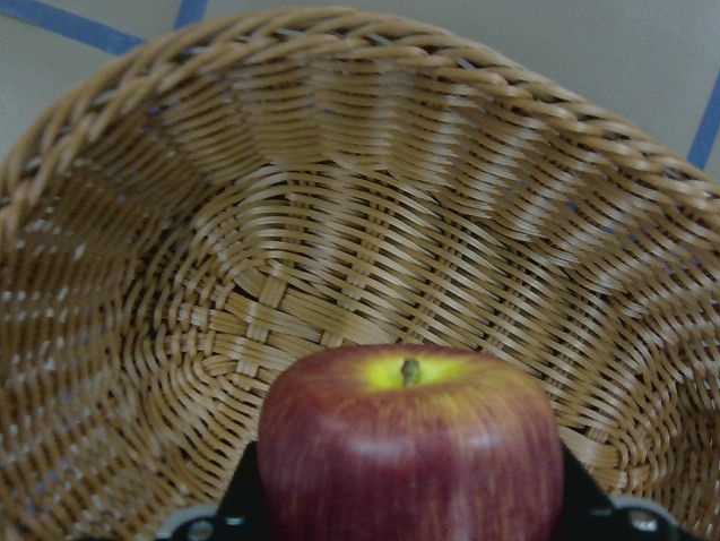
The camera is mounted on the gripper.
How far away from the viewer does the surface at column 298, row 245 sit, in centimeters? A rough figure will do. Roughly 22 cm from the viewpoint.
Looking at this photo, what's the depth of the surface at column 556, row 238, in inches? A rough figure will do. 9 in or so.
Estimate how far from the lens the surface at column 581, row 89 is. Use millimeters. 238 mm, roughly.
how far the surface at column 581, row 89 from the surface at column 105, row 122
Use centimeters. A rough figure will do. ~20 cm
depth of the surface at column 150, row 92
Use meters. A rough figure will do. Close to 0.16 m.
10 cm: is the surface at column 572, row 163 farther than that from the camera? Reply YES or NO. YES
